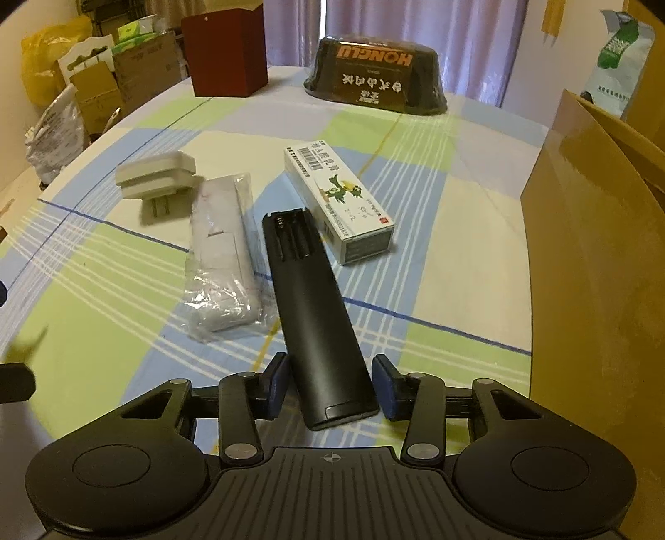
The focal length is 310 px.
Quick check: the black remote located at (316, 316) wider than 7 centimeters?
nope
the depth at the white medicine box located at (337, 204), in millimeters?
approx. 208 millimeters
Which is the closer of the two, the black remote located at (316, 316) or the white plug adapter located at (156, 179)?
the black remote
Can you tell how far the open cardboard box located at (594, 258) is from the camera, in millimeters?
approx. 117 millimeters
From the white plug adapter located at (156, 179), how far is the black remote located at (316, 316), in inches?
approx. 7 inches
